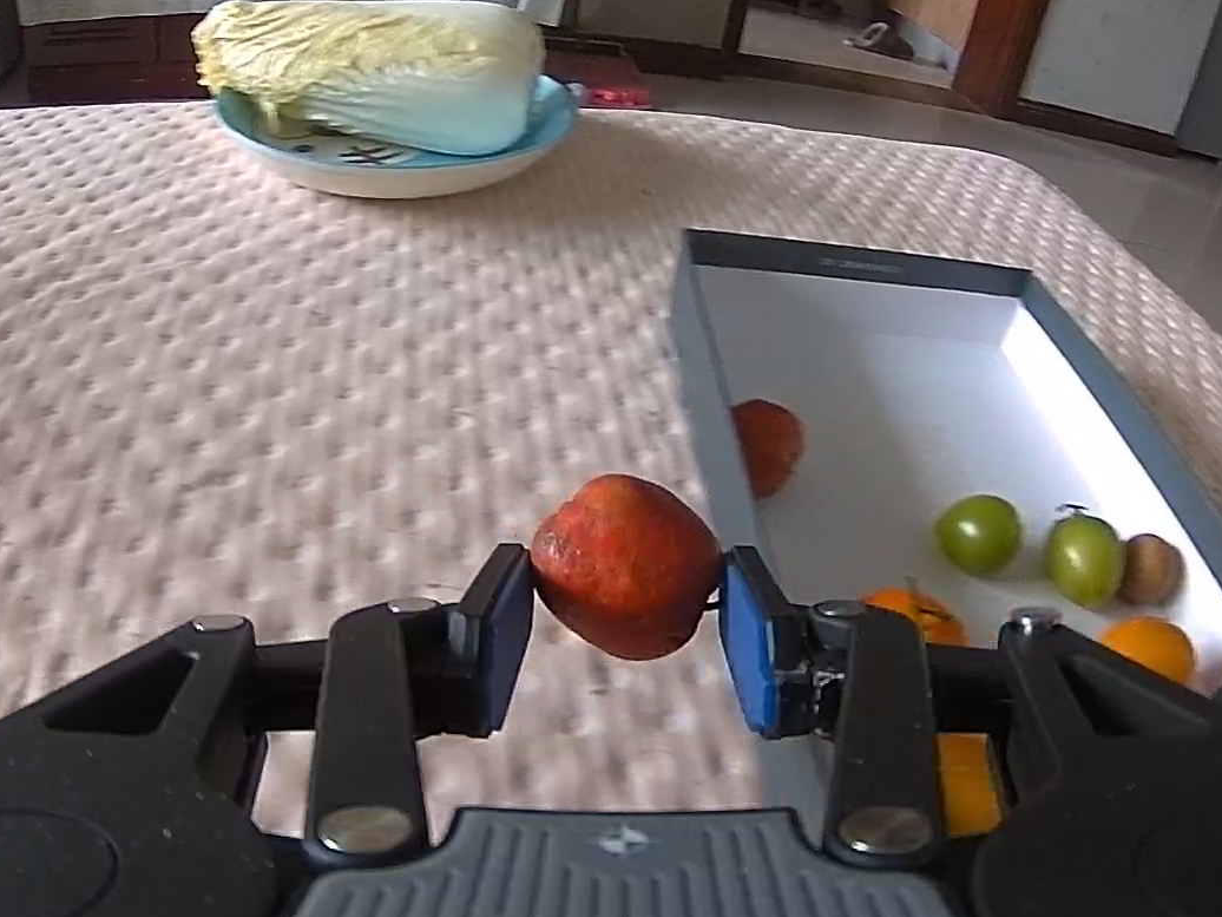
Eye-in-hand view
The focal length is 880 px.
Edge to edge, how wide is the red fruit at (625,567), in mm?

approx. 30 mm

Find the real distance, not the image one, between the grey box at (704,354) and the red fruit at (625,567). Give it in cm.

approx. 16.2 cm

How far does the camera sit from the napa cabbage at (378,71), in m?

approx. 0.418 m

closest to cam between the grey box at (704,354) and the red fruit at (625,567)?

the red fruit

